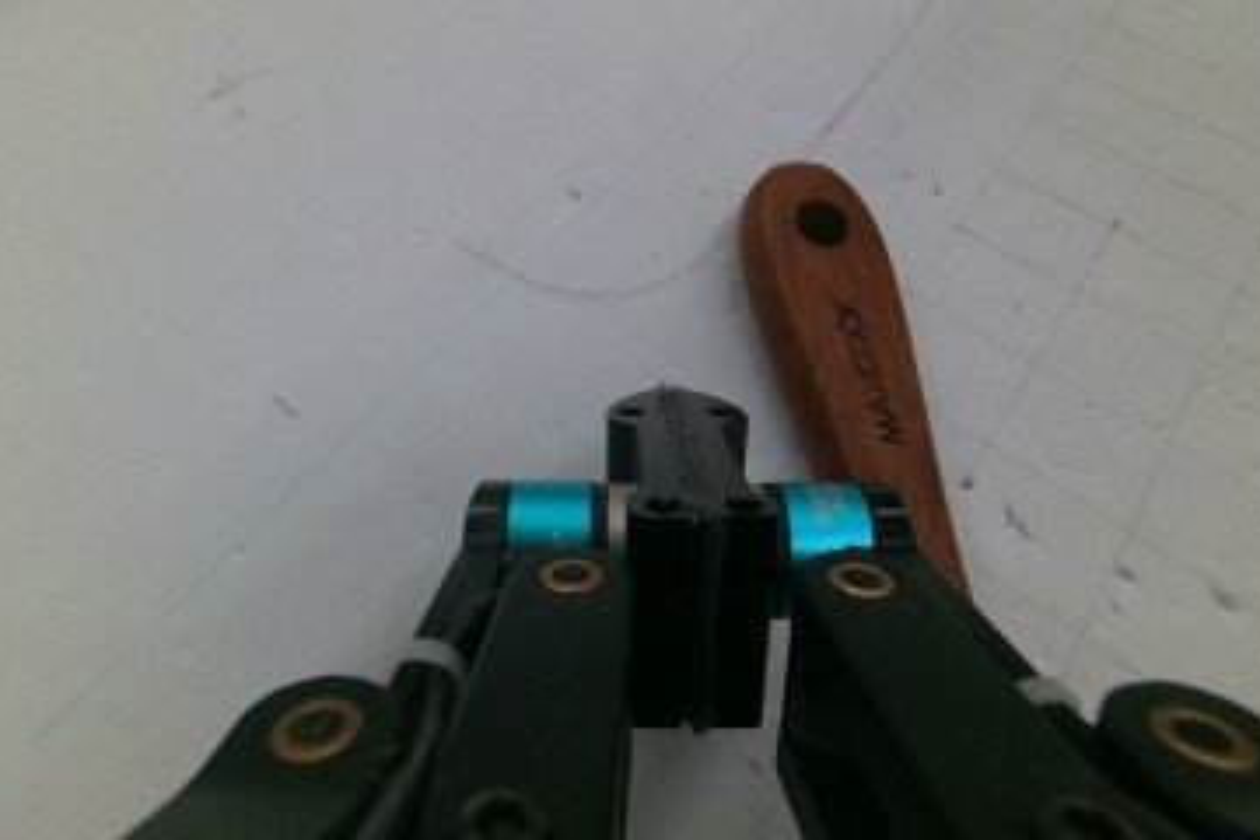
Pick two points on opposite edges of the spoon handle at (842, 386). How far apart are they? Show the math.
True span ≈ 2.1 cm
Endpoints: (786, 401), (915, 369)
Span in the image = sqrt((915 - 786)^2 + (401 - 369)^2) = 133 px
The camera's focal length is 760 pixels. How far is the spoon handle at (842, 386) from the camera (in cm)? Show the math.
Distance = focal length * true span / span in the image = 760 * 2.1 / 133 = 12.0 cm
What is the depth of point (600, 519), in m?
0.081
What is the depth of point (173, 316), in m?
0.132
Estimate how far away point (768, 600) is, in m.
0.076
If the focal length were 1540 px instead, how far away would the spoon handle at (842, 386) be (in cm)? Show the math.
Distance = focal length * true span / span in the image = 1540 * 2.1 / 133 = 24.3 cm
